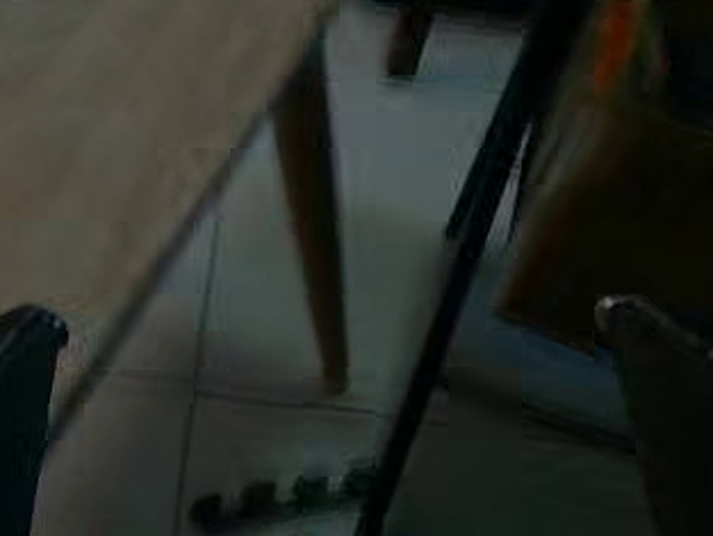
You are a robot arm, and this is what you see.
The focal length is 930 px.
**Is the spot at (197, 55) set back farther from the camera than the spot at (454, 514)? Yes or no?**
No

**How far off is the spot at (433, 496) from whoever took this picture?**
93.0 centimetres

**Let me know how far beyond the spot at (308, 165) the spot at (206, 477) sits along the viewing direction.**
18.0 centimetres

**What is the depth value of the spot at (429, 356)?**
84.9 centimetres

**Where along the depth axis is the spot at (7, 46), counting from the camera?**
20.7 centimetres

